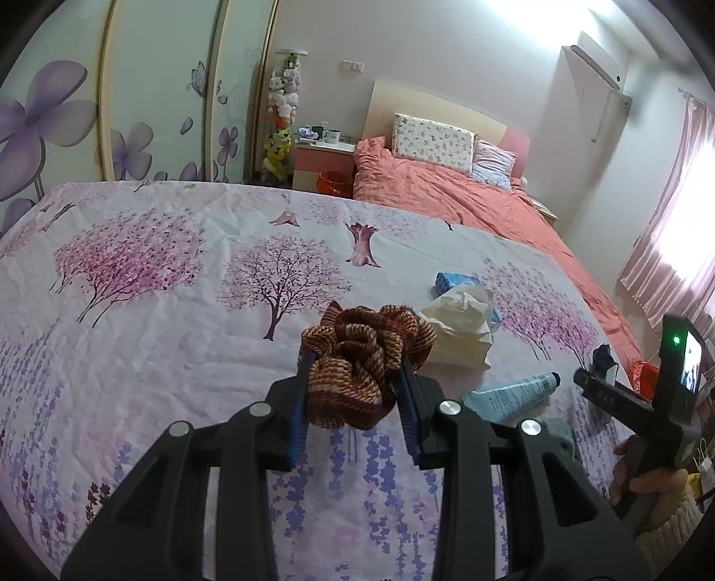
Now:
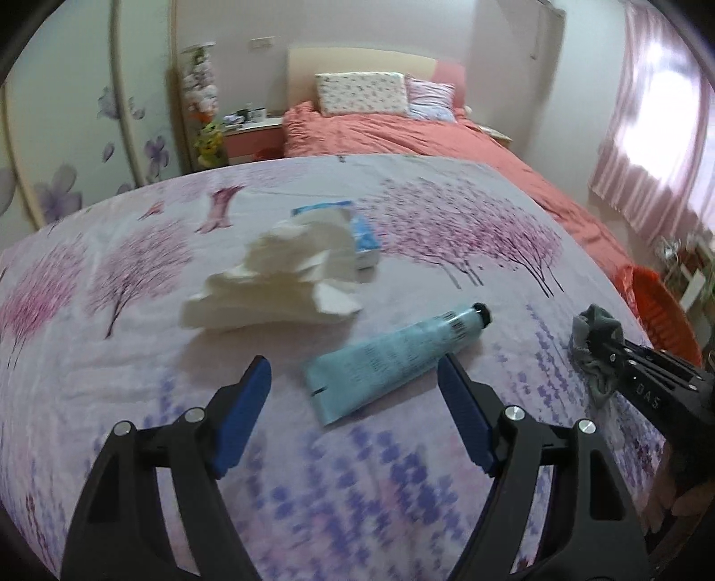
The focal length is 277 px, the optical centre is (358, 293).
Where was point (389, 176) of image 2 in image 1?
[488, 256]
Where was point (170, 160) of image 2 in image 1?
[238, 153]
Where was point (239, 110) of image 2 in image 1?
[315, 125]
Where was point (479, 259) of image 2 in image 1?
[549, 341]
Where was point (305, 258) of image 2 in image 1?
[481, 325]
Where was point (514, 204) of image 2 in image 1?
[570, 299]
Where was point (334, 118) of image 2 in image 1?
[403, 160]
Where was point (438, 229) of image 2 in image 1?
[524, 312]
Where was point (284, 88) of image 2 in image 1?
[363, 118]
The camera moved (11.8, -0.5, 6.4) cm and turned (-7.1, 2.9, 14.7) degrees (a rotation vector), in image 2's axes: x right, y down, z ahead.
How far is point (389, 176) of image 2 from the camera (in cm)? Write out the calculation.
In image 1: (488, 256)
Lens distortion: too large to triangulate
Depth ≈ 33.3 cm
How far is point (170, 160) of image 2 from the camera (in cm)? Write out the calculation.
In image 1: (238, 153)
Lens distortion: too large to triangulate
Depth ≈ 142.2 cm
